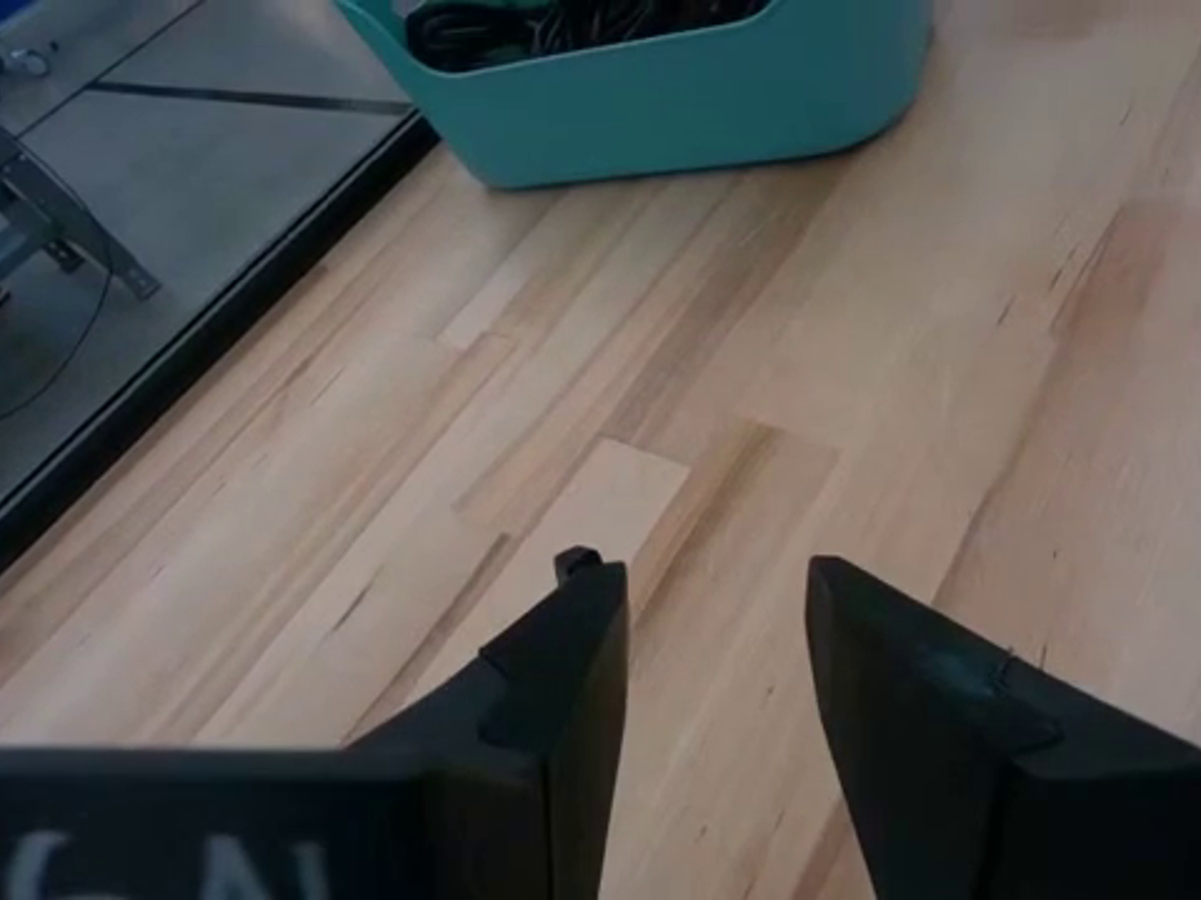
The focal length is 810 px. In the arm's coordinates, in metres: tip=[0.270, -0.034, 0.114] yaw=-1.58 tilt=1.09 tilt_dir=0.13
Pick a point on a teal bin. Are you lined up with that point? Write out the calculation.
Teal bin: at (779, 86)
Going straight down, the gripper lands at: (828, 862)
Gap right in the image ≈ 0.026 m, ignoring height (the point only appears left of the landing spot because of the viewpoint)
Gap up in the image ≈ 0.298 m
Image right, in the arm's axes = (cos(yaw), sin(yaw)) = (cos(-1.58), sin(-1.58)) = (-0.009, -1.000)
Image up, in the arm's axes = (-sin(yaw), cos(yaw)) = (1.000, -0.009)
Move = gap right · image right + gap up · image up = 0.026 · (-0.009, -1.000) + 0.298 · (1.000, -0.009) = (0.298, -0.029) m
Target = tip + move = (0.270, -0.034) + (0.298, -0.029) = (0.568, -0.063) m
Distance to move = √(0.298² + (-0.029)²) = 0.299 m
Lined up (within 0.02 m)? 0.299 ≥ 0.02, so no
